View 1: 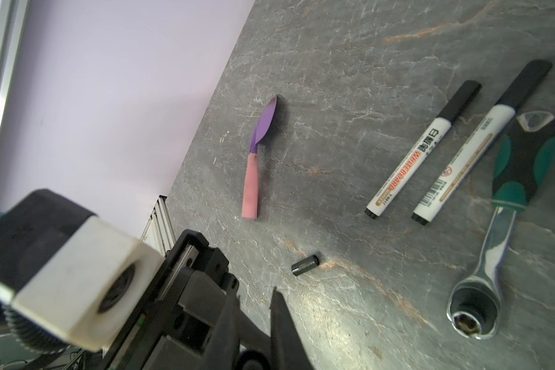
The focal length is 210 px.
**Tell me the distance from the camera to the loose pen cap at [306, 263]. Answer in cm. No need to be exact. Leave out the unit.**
26

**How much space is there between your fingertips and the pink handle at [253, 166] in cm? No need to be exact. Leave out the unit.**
27

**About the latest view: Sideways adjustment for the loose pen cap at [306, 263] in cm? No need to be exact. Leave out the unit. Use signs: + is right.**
6

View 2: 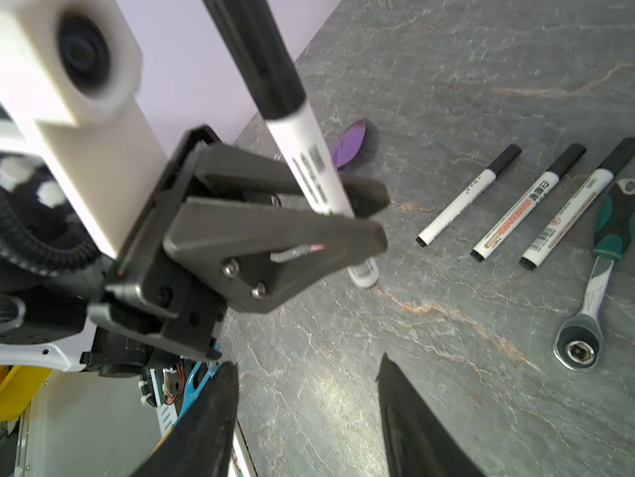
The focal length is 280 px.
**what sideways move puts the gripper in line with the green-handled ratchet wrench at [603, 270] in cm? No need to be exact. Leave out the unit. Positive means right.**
24

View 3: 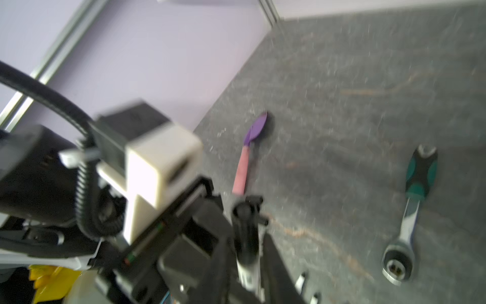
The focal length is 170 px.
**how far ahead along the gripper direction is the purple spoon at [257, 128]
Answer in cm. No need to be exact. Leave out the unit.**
31

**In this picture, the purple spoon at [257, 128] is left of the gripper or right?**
right

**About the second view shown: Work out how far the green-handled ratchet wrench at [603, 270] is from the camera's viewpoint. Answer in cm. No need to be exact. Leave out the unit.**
23

